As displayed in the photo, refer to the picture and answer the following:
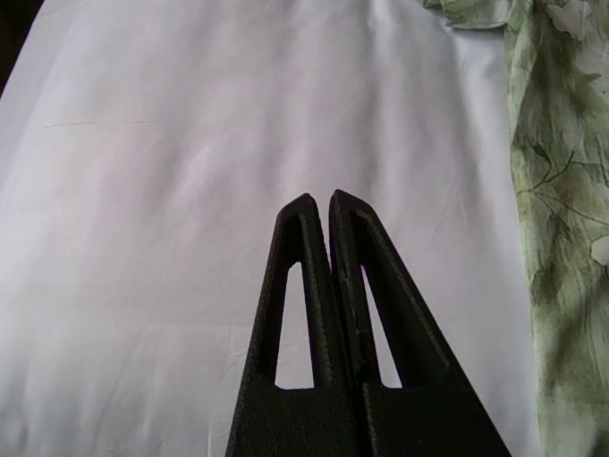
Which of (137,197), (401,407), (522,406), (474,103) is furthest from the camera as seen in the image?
(474,103)

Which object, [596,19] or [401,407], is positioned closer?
[401,407]

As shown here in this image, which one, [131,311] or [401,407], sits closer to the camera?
[401,407]

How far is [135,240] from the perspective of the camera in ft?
1.14

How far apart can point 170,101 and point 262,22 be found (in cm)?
11.5

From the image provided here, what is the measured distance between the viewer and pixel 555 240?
0.34 meters

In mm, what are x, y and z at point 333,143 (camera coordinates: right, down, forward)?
(18, -56, 394)

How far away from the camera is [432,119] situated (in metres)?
0.41

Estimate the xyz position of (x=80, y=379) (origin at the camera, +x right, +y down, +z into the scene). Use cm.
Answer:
(-12.1, 8.2, 30.5)

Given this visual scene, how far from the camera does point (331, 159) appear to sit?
38.5cm

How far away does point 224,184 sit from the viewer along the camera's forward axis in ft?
1.22

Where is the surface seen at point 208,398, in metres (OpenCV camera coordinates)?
(-0.052, 0.091, 0.306)

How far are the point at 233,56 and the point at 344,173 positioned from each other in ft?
0.46

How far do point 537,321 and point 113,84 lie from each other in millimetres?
321

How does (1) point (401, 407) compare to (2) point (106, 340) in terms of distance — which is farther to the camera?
(2) point (106, 340)

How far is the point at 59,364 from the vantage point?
0.31 meters

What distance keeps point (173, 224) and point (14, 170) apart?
0.11m

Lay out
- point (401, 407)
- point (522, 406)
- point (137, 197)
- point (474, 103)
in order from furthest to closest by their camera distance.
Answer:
point (474, 103) → point (137, 197) → point (522, 406) → point (401, 407)

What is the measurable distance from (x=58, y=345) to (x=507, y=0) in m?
0.40

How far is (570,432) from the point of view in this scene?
0.961 feet

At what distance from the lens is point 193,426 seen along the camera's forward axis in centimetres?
29.8

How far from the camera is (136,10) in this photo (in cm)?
47.5

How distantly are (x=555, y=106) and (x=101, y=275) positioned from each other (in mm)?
324
